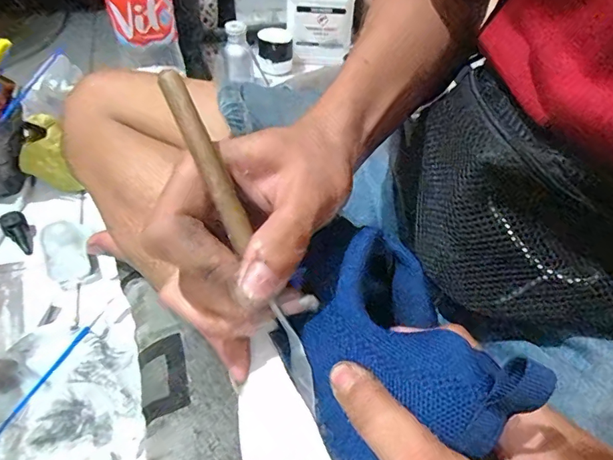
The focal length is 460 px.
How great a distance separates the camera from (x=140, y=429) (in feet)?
1.256

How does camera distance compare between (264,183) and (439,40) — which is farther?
(439,40)

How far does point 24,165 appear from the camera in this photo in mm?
583

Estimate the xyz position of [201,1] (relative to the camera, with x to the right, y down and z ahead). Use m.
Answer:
(-0.202, -0.444, 0.902)

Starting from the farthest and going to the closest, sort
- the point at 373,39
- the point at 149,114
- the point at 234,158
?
the point at 149,114
the point at 373,39
the point at 234,158

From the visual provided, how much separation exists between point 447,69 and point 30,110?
55.4 centimetres

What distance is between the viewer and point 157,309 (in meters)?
0.426

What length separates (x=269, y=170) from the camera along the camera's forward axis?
0.696ft

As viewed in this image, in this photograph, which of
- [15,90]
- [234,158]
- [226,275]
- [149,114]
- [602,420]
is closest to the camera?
[226,275]

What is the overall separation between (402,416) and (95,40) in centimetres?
112.3

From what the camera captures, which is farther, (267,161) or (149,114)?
(149,114)

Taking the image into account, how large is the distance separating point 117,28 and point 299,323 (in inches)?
22.50

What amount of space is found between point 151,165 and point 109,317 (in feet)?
0.537

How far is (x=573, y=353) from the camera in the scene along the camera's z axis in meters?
0.271

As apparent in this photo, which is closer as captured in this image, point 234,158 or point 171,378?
point 234,158

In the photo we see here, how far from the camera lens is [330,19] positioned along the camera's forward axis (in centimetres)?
85.4

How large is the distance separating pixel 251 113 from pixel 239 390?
0.280m

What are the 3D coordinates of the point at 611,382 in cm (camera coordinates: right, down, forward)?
(17.5, 8.8, 25.1)

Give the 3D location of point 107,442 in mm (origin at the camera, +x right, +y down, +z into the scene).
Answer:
(-158, 169, 374)

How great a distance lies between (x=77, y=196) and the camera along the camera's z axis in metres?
0.602

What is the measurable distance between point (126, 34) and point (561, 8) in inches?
21.99

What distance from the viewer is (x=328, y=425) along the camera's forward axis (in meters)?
0.175

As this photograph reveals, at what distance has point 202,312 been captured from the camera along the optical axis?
0.204 m
